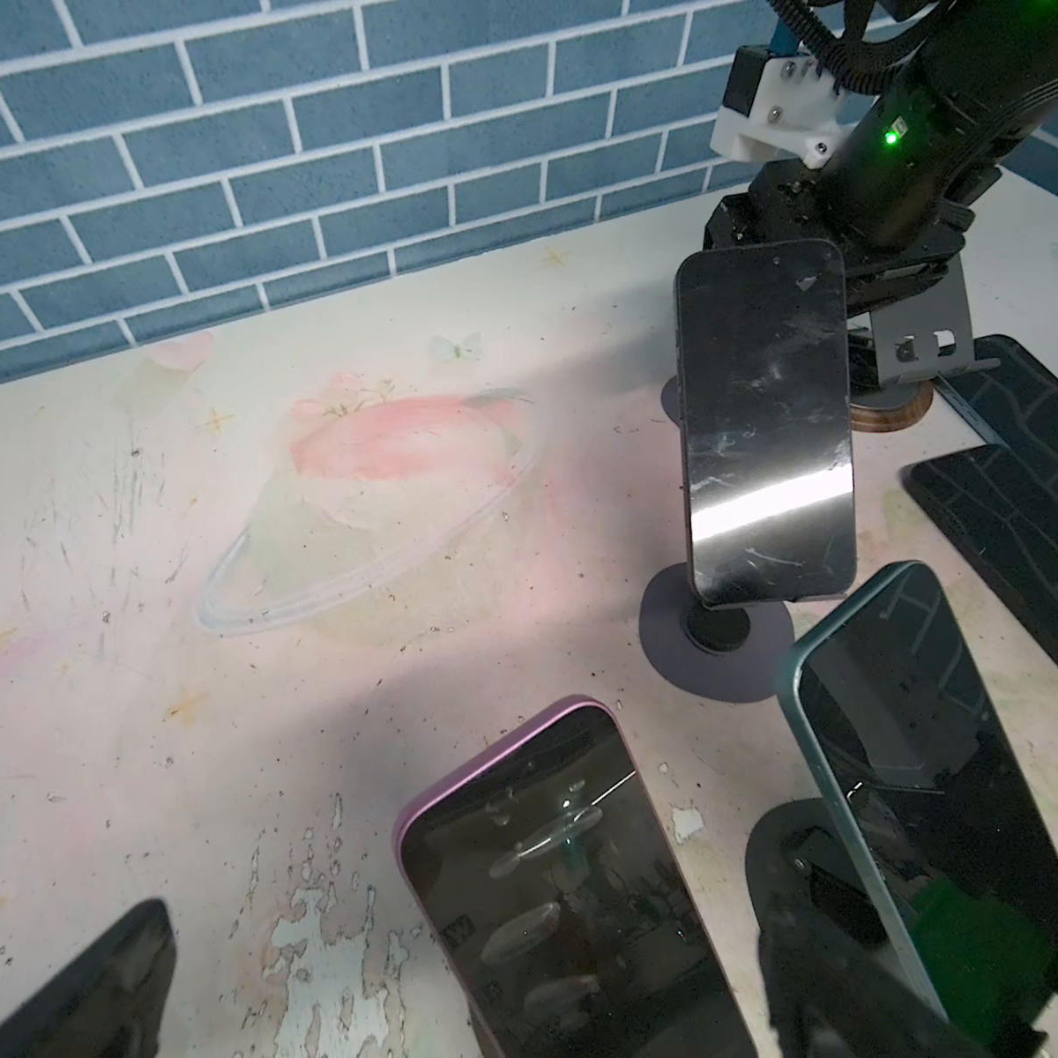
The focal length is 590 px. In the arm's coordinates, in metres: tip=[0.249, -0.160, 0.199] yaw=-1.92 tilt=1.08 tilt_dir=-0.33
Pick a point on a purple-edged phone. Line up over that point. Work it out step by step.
Purple-edged phone: at (553, 897)
Going straight down, the gripper lands at: (465, 966)
Gap right in the image ≈ 0.024 m
Gap up in the image ≈ 0.015 m
Image right, in the arm's axes = (cos(yaw), sin(yaw)) = (cos(-1.92), sin(-1.92)) = (-0.342, -0.940)
Image up, in the arm's axes = (-sin(yaw), cos(yaw)) = (0.940, -0.342)
Move = gap right × image right + gap up × image up = 0.024 × (-0.342, -0.940) + 0.015 × (0.940, -0.342) = (0.006, -0.028) m
Target = tip + move = (0.249, -0.160) + (0.006, -0.028) = (0.255, -0.188) m
Distance to move = √(0.006² + (-0.028)²) = 0.029 m
Lined up to begin with (within 0.02 m)? 0.029 ≥ 0.02, so no
